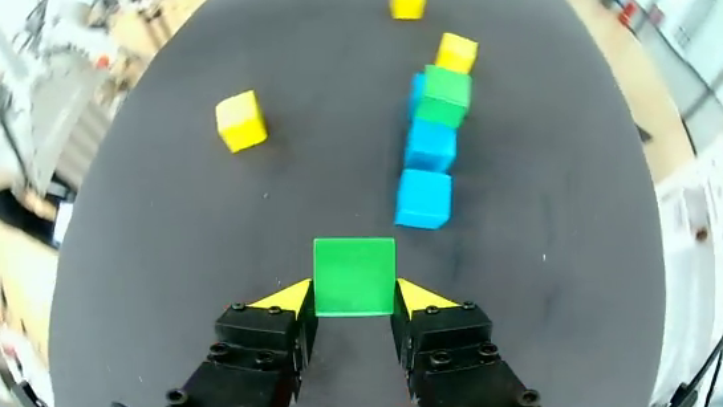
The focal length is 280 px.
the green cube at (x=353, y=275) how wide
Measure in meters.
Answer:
0.030 m
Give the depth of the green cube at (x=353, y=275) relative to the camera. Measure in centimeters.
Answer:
9.8 cm
